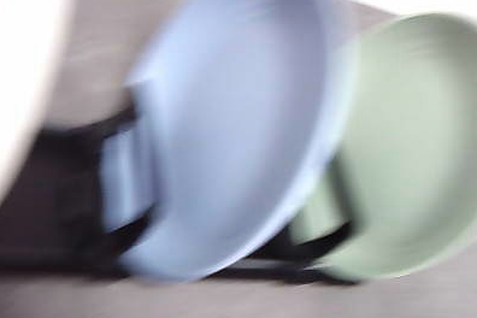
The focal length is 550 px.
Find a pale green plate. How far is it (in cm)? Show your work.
Location: (431, 163)
Edges: (382, 277), (466, 20)
Apparent size = √((466 − 382)² + (277 − 20)²) = 270 px
Real size ≈ 19.0 cm
Depth = focal length × real size / apparent size = 550 × 19.0 / 270 = 38.7 cm
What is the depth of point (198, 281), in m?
0.402
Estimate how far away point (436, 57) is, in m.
0.413
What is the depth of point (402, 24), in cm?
41.5
